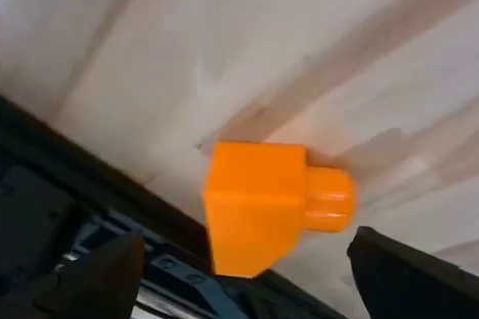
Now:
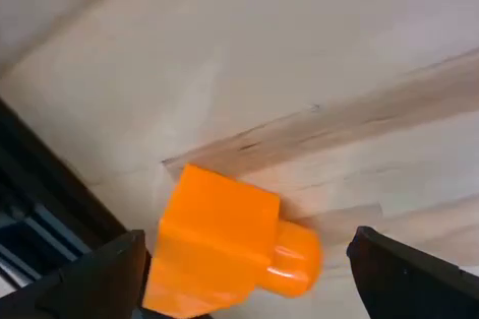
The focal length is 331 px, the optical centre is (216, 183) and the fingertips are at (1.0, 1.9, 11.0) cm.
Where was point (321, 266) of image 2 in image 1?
[357, 202]
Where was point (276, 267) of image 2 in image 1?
[314, 210]
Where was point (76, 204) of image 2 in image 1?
[138, 202]
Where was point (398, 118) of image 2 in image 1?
[383, 43]
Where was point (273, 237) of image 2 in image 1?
[304, 184]
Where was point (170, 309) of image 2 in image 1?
[238, 270]
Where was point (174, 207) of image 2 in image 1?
[212, 181]
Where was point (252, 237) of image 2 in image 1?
[283, 185]
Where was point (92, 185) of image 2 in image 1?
[146, 183]
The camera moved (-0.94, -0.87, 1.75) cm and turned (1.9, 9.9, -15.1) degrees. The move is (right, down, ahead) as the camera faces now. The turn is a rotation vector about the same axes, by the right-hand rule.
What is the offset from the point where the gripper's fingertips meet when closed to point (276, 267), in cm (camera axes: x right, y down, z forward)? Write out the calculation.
In image 1: (314, 210)
Lens distortion: small
Corrected for the turn = (314, 210) rotated by (-1.9, -9.9, 15.1) degrees = (244, 236)
Disparity in x = 244 - 276 = -32 px
Pixels from centre = 244 - 216 = 28 px
Depth = (focal length × move right - pixels from centre × move ahead) / disparity = (331 × (-0.94) - 28 × 1.75) / (-32) = (-311.14 - 49) / (-32) = -360.14 / (-32) = 11.3 cm
Right of the camera = (x - centre x) × depth / focal length = (276 - 216) × 11.3 / 331 = 2.0 cm
Down from the camera = (y - centre y) × depth / focal length = (267 - 183) × 11.3 / 331 = 2.9 cm
From the fingertips = (right, down, depth) - fingertips = (2.0, 2.9, 11.3) - (1.0, 1.9, 11.0) = (1.0, 1.0, 0.3) cm
Between the fingers? yes
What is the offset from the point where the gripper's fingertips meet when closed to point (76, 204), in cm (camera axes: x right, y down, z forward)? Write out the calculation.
In image 1: (138, 202)
Lens distortion: small
Corrected for the turn = (138, 202) rotated by (-1.9, -9.9, 15.1) degrees = (71, 184)
Disparity in y = 184 - 204 = -20 px
Pixels from centre = 184 - 183 = 1 px
Depth = (focal length × move down - pixels from centre × move ahead) / disparity = (331 × (-0.87) - 1 × 1.75) / (-20) = (-287.97 - 1.75) / (-20) = -289.72 / (-20) = 14.5 cm
Right of the camera = (x - centre x) × depth / focal length = (76 - 216) × 14.5 / 331 = -6.1 cm
Down from the camera = (y - centre y) × depth / focal length = (204 - 183) × 14.5 / 331 = 0.9 cm
From the fingertips = (right, down, depth) - fingertips = (-6.1, 0.9, 14.5) - (1.0, 1.9, 11.0) = (-7.1, -1.0, 3.5) cm
Between the fingers? no
